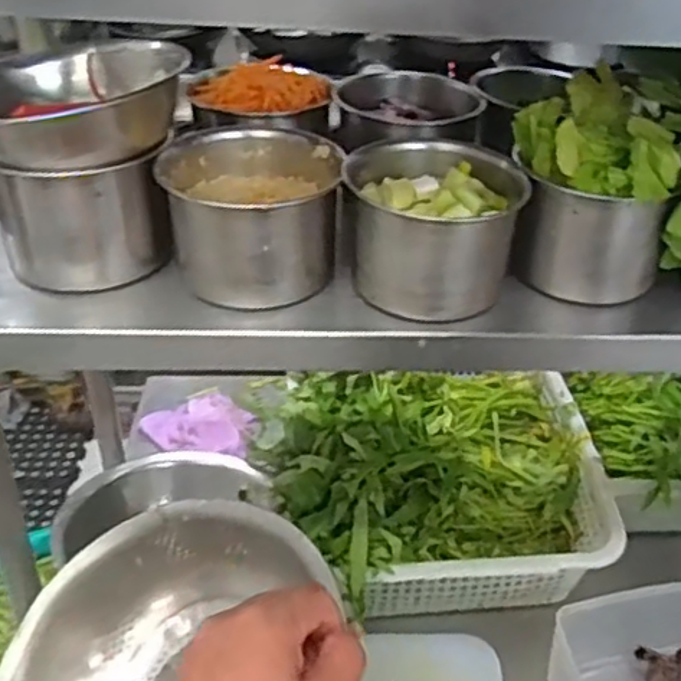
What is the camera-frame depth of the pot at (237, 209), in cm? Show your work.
Edges: (154, 174), (342, 174)
Real span across the line of sight ~ 13.2 cm
Apparent span = 342 - 154 = 188 px
Focal length ~ 820 px
Distance from the camera = focal length * real span / apparent span = 820 * 13.2 / 188 = 57.6 cm
